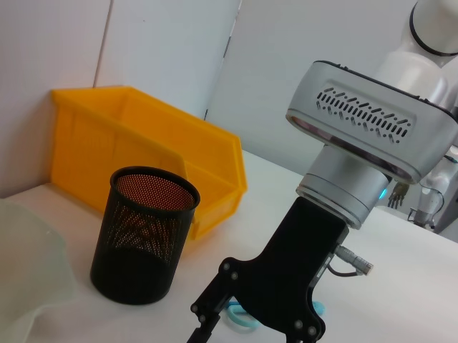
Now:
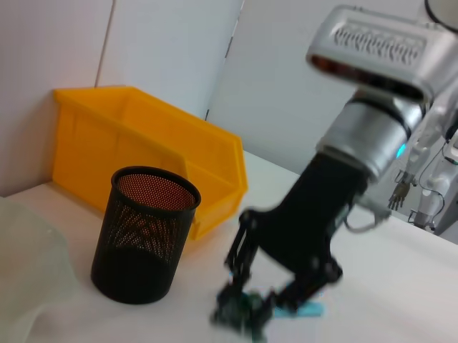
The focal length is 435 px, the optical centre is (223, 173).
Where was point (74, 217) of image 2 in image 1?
[73, 218]
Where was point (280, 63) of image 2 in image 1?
[278, 62]
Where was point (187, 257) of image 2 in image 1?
[186, 257]
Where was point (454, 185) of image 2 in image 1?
[453, 183]
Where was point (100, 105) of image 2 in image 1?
[98, 105]
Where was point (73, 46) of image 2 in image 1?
[71, 47]
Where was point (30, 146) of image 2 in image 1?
[28, 147]
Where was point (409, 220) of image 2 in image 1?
[409, 218]
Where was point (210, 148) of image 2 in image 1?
[209, 148]
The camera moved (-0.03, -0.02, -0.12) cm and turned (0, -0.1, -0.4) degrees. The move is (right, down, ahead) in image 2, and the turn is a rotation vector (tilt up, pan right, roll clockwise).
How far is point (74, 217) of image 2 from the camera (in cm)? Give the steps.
Same point in image 1: (73, 218)
Lens distortion: small
With the camera's turn undone = (73, 218) rotated by (0, 0.1, 0.4) degrees = (74, 217)
Parallax in x = 74 - 74 = 0 px, too small to triangulate
Estimated depth ~ 49.4 cm
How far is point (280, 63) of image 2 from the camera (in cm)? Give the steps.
Same point in image 1: (278, 62)
Lens distortion: small
With the camera's turn undone = (278, 62) rotated by (0, 0.1, 0.4) degrees = (280, 62)
Parallax in y = 62 - 63 = -1 px, too small to triangulate
Estimated depth ~ 85.4 cm
